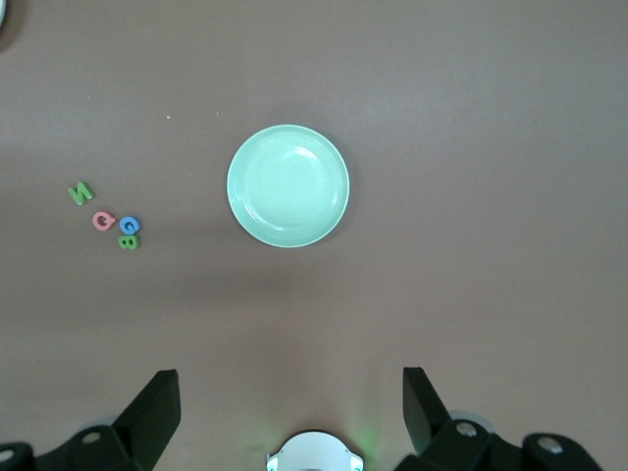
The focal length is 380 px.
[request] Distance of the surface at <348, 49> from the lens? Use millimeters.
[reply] 591
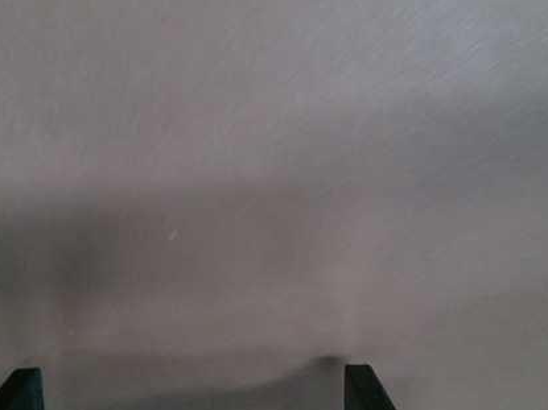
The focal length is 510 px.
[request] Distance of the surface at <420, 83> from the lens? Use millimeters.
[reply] 148
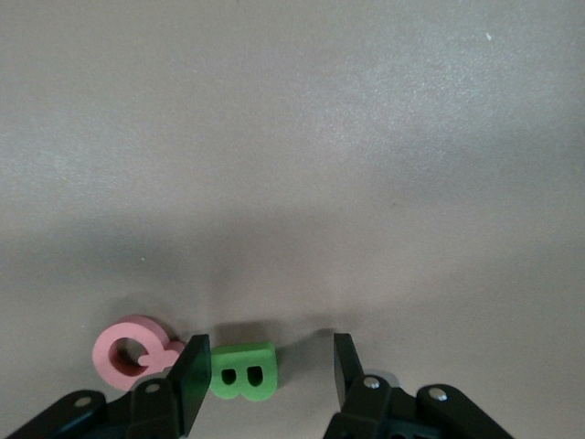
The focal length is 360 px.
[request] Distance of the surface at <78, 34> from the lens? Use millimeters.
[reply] 146
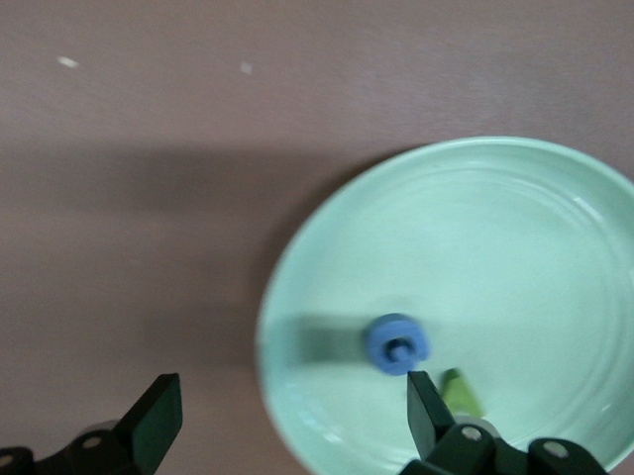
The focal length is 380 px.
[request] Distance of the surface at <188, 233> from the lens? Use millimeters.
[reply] 186
